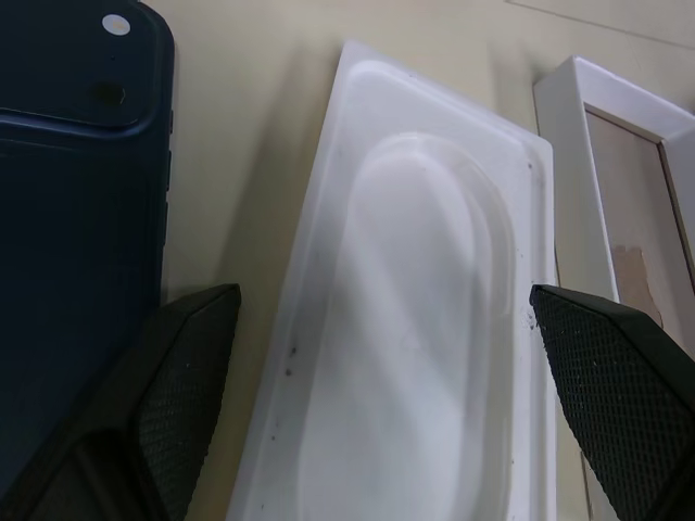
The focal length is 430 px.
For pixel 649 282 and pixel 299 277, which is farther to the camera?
pixel 649 282

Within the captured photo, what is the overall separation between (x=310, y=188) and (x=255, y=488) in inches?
2.93

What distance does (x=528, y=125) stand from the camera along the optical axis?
0.193 meters

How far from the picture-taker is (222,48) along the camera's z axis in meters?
0.125

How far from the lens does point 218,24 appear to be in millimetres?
127

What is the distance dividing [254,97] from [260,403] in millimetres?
86

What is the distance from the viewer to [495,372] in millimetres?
132

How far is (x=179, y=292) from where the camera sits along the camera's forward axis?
9.8 cm

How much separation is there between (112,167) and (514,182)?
13.5cm

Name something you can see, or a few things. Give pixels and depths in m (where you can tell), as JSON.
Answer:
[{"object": "white insert", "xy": [418, 327], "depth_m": 0.129}, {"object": "phone", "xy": [76, 228]}]

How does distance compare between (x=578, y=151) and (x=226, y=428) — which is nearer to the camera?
(x=226, y=428)

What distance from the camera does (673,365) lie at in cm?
6.3

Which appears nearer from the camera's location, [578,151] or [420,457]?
[420,457]

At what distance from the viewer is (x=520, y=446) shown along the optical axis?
122 mm

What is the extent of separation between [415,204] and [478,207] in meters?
0.028

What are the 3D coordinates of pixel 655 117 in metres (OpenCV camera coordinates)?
(0.171, -0.080, 0.234)

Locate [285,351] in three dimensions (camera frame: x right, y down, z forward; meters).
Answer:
(-0.014, 0.020, 0.095)

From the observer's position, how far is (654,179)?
9.31 inches
